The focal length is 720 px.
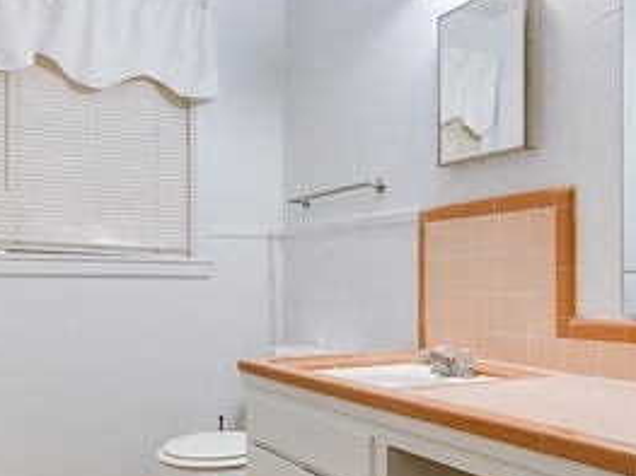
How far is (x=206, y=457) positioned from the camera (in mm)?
2239

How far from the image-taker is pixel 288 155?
308cm

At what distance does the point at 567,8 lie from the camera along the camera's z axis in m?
1.75

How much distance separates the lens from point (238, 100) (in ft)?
10.0

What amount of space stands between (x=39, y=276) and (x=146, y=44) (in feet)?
3.16

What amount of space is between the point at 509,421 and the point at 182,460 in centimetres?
145

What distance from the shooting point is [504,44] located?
1.89 metres

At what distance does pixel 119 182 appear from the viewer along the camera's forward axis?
280 cm

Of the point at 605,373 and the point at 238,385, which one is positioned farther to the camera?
the point at 238,385

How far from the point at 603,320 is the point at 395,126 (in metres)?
1.04

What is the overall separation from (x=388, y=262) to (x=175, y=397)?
106cm

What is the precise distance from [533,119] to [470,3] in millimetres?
420

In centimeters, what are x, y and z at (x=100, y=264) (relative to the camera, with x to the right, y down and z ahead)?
(-81, 10, 270)

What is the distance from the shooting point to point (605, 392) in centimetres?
137

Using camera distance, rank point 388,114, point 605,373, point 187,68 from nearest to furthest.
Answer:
point 605,373
point 388,114
point 187,68

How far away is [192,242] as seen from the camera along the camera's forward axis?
292cm

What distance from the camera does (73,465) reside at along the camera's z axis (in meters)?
2.63

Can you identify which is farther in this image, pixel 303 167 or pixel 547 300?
pixel 303 167

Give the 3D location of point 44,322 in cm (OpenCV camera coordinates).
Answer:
(-98, 31, 261)

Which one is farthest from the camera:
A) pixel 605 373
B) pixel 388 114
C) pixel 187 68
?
pixel 187 68

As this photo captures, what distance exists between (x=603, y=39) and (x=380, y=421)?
3.30 feet

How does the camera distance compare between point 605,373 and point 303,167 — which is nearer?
point 605,373

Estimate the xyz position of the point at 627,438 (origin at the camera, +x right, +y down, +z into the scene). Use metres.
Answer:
(0.41, 0.27, 0.93)
